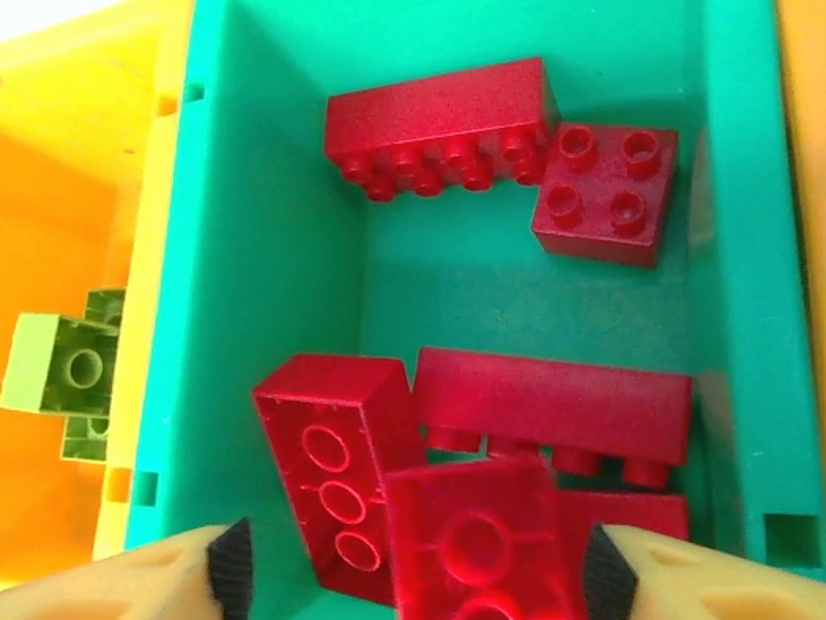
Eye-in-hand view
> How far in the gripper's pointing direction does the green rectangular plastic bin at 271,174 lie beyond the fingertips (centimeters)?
9.0
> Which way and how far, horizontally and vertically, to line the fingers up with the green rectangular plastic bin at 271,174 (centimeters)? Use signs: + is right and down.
-3.6, -3.8
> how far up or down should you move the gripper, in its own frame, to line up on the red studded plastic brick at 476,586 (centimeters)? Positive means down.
2.3
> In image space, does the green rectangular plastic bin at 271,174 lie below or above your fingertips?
above
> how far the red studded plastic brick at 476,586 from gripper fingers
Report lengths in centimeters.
3.0
